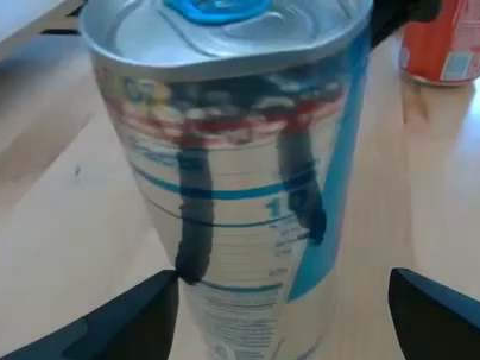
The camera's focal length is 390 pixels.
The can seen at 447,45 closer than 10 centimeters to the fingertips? No
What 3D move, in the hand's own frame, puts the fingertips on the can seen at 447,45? 13.6 centimeters to the right; 7.8 centimeters up; 20.5 centimeters forward
